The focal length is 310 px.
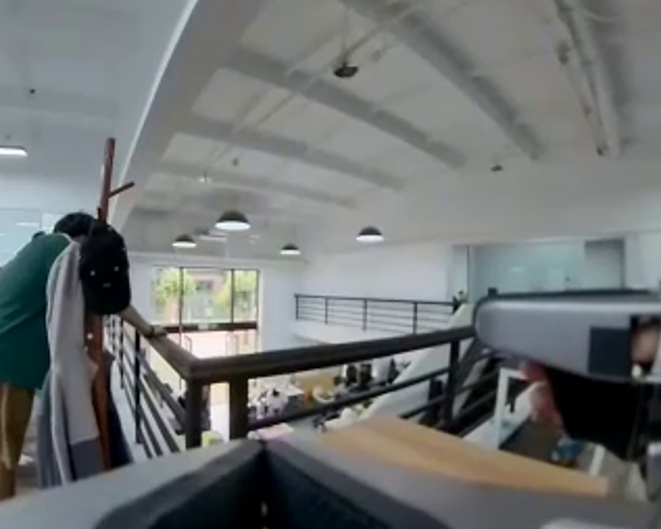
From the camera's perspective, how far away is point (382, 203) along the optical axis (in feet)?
23.360

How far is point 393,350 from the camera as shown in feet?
4.615

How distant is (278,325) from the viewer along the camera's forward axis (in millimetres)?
6664

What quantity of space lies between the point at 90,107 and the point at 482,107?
500.1 centimetres

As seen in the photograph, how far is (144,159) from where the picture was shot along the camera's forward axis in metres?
1.938

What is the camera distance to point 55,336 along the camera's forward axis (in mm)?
684

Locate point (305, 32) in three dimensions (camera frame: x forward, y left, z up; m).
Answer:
(2.753, 0.137, 2.285)

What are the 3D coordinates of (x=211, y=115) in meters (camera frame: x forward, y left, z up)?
(3.977, 1.567, 2.130)

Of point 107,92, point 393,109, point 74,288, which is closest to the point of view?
point 74,288

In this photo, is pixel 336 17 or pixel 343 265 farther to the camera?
pixel 343 265

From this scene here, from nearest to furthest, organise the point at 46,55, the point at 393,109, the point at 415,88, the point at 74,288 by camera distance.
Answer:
the point at 74,288, the point at 46,55, the point at 415,88, the point at 393,109

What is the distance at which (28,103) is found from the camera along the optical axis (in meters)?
2.595

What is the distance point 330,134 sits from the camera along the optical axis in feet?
16.187

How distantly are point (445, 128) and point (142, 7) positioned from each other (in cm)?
443.3

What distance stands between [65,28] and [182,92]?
2245 millimetres

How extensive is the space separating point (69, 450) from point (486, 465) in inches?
48.59

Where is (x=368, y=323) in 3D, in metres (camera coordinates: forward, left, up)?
(6.948, -0.841, -1.289)

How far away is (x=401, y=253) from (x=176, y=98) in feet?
20.397

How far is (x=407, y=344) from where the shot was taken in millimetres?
1503

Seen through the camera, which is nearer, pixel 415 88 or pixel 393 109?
pixel 415 88

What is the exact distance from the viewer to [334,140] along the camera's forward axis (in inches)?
202.44

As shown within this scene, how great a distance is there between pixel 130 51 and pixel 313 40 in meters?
1.879

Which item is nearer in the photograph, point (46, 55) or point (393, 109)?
point (46, 55)
